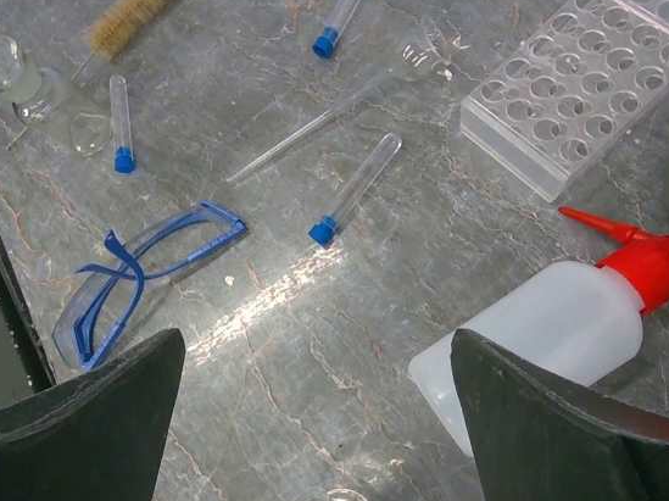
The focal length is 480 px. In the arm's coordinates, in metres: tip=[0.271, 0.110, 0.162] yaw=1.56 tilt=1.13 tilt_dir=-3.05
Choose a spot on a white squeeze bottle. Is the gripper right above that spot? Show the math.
White squeeze bottle: at (572, 321)
Where the gripper would land: (371, 373)
Error right in the image ≈ 0.103 m
Error up in the image ≈ 0.019 m
Image right, in the arm's axes = (cos(yaw), sin(yaw)) = (cos(1.56), sin(1.56)) = (0.011, 1.000)
Image up, in the arm's axes = (-sin(yaw), cos(yaw)) = (-1.000, 0.011)
Move = error right · image right + error up · image up = 0.103 · (0.011, 1.000) + 0.019 · (-1.000, 0.011) = (-0.018, 0.103) m
New position = tip + move = (0.271, 0.110) + (-0.018, 0.103) = (0.253, 0.213) m
Length of the move = √((-0.018)² + 0.103²) = 0.105 m
Lined up (within 0.02 m)? 0.105 ≥ 0.02, so no
